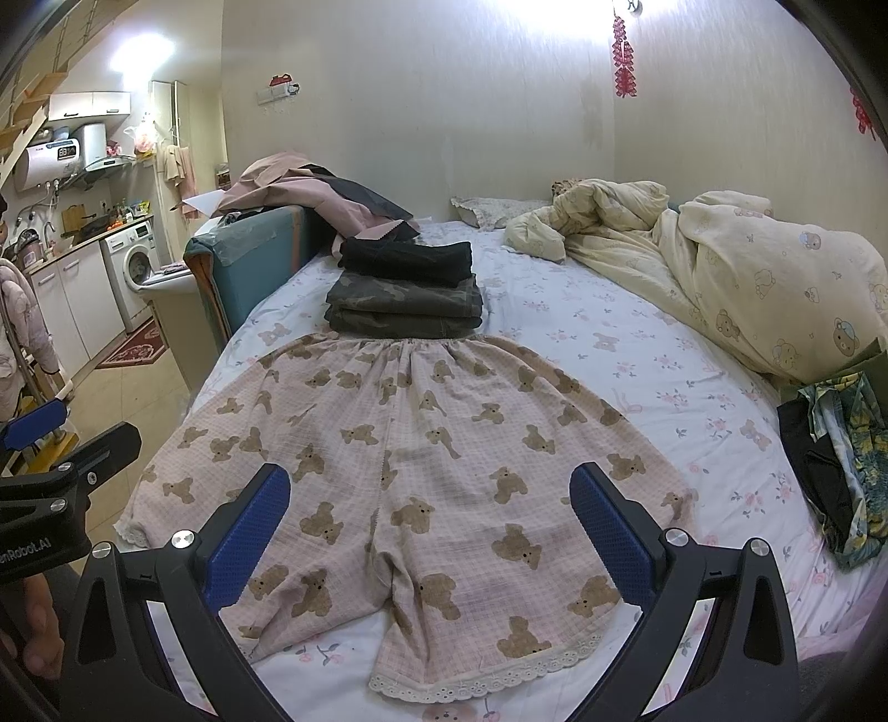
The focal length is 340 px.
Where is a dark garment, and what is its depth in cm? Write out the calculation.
Pixel: (383, 259)
Edge pixels: (340, 261), (471, 264)
Size in the image = sqrt((471 - 340)**2 + (264 - 261)**2) = 131 px
True size ~ 27.2 cm
Depth = focal length * true size / size in the image = 340 * 27.2 / 131 = 70.6 cm
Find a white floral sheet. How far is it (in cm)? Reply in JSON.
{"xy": [707, 412], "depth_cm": 38.7}
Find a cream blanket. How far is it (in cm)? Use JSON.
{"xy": [710, 274], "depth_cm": 51.6}
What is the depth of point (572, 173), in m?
1.540
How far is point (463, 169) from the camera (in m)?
1.553
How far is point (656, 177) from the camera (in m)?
1.176
